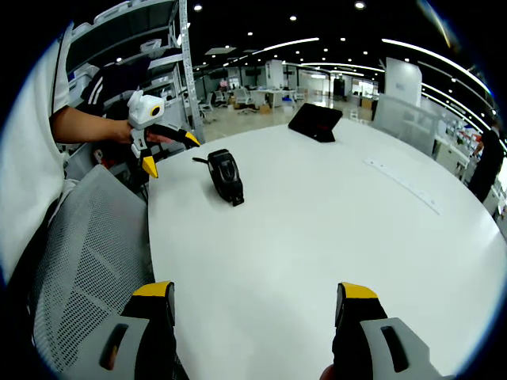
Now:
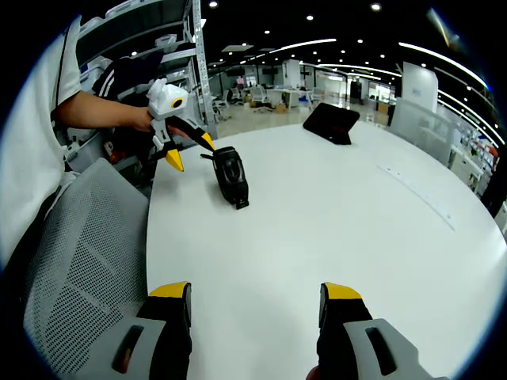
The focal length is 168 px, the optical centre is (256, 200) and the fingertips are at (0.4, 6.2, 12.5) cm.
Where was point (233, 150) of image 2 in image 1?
[227, 152]
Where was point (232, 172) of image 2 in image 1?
[228, 173]
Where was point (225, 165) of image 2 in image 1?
[221, 166]
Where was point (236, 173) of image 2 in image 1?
[231, 173]
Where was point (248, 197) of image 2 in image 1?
[243, 194]
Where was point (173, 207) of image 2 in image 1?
[170, 209]
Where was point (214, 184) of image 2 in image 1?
[209, 184]
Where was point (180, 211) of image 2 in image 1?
[177, 212]
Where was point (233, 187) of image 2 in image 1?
[229, 186]
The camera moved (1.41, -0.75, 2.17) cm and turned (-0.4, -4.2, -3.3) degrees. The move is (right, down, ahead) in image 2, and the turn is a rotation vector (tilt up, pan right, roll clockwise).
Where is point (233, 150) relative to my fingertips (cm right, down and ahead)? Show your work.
In image 1: (227, 152)
Lens distortion: small
Without the rotation = (227, 152) rotated by (0.4, 4.2, 3.3) degrees = (242, 150)
Disparity in x = 242 - 233 = 9 px, too small to triangulate
Depth: about 28.6 cm
Right of the camera: about -4.1 cm
Down from the camera: about -9.0 cm
Offset = (right, down, depth) - fingertips = (-4.1, -9.0, 28.6) - (0.4, 6.2, 12.5) = (-4.5, -15.2, 16.1) cm
Between the fingers? no
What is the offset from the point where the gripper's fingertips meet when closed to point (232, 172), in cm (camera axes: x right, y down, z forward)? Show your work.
In image 1: (228, 173)
Lens distortion: small
Without the rotation = (228, 173) rotated by (0.4, 4.2, 3.3) degrees = (242, 171)
Disparity in x = 242 - 232 = 10 px
Pixels from centre = 242 - 256 = -14 px
Depth = (focal length * move right - pixels from centre * move ahead) / disparity = (168 * 1.41 - (-14) * 2.17) / 10 = (236.88 - (-30.38)) / 10 = 267.26 / 10 = 26.7 cm
Right of the camera = (x - centre x) * depth / focal length = (232 - 256) * 26.7 / 168 = -3.8 cm
Down from the camera = (y - centre y) * depth / focal length = (172 - 200) * 26.7 / 168 = -4.5 cm
Offset = (right, down, depth) - fingertips = (-3.8, -4.5, 26.7) - (0.4, 6.2, 12.5) = (-4.2, -10.7, 14.2) cm
Between the fingers? no
